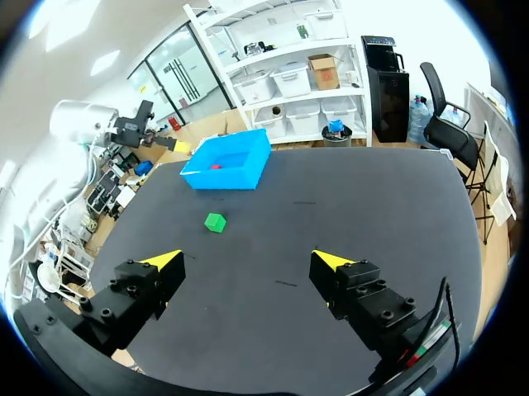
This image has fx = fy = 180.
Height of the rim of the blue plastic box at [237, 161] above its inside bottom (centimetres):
6.7
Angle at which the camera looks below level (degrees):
46
